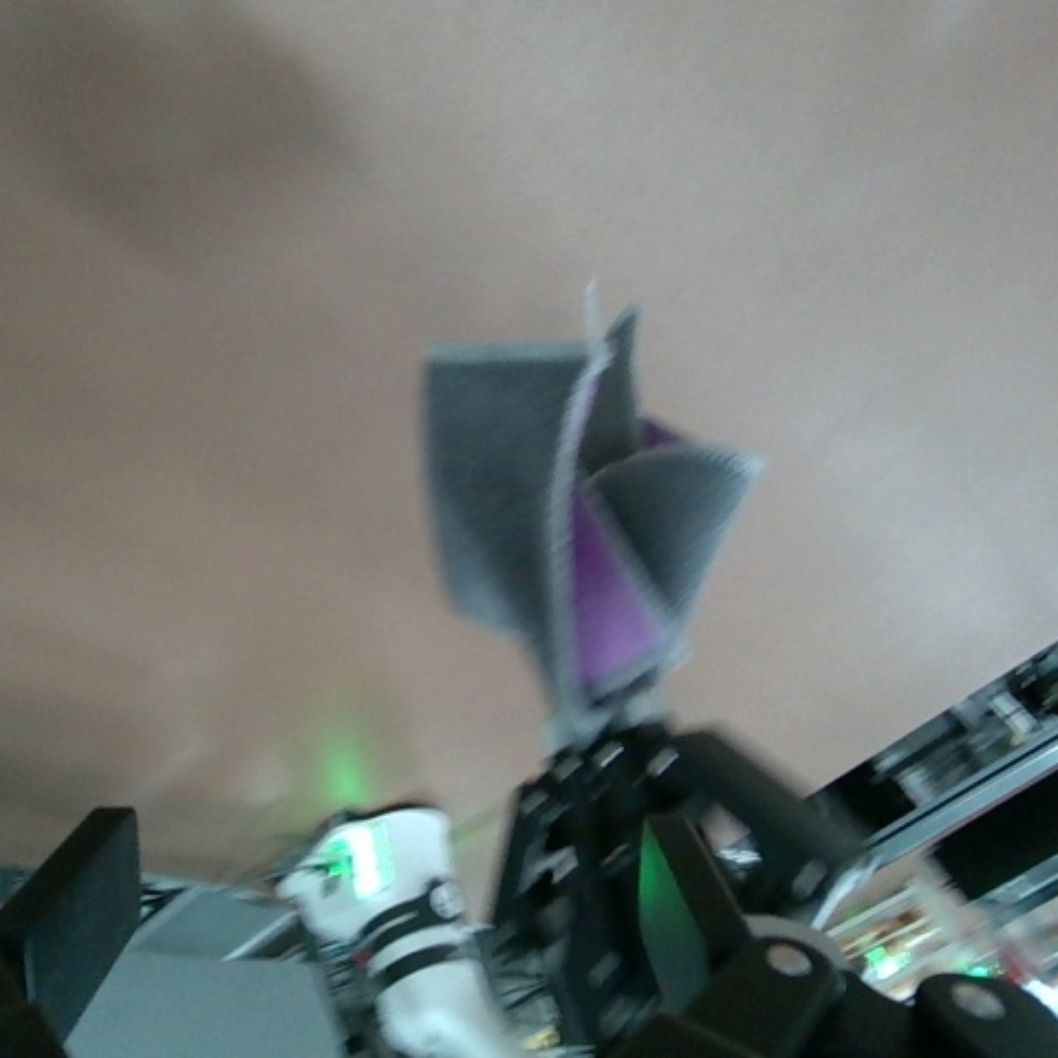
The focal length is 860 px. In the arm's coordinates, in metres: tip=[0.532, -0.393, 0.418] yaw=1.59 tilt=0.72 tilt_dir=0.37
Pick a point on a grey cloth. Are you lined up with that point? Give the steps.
Grey cloth: at (583, 519)
Going straight down, the gripper lands at: (193, 143)
Gap right in the image ≈ 0.090 m
Gap up in the image ≈ -0.027 m
Image right, in the arm's axes = (cos(yaw), sin(yaw)) = (cos(1.59), sin(1.59)) = (-0.019, 1.000)
Image up, in the arm's axes = (-sin(yaw), cos(yaw)) = (-1.000, -0.019)
Move = gap right × image right + gap up × image up = 0.090 × (-0.019, 1.000) + (-0.027) × (-1.000, -0.019) = (0.025, 0.091) m
Goal = tip + move = (0.532, -0.393) + (0.025, 0.091) = (0.557, -0.302) m
Distance to move = √(0.025² + 0.091²) = 0.094 m
Lined up (within 0.02 m)? 0.094 ≥ 0.02, so no
